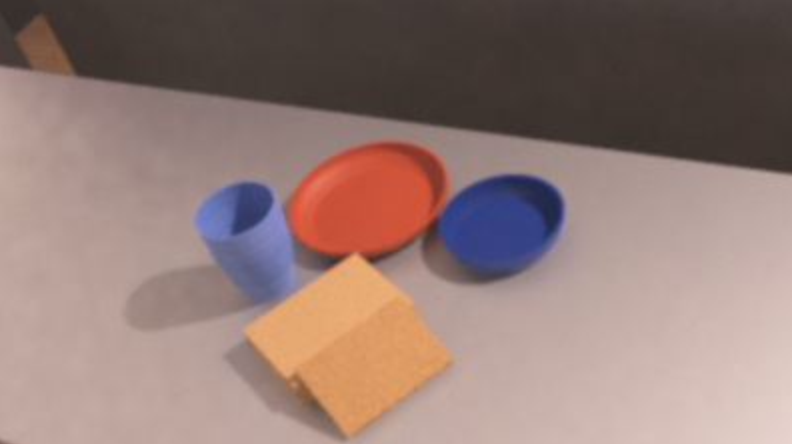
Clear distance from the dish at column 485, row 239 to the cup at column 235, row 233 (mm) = 148
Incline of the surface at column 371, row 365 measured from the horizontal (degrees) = 25
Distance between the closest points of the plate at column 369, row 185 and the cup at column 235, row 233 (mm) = 15
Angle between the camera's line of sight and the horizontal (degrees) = 40
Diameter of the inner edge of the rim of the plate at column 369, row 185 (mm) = 170
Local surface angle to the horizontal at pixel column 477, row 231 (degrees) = 0
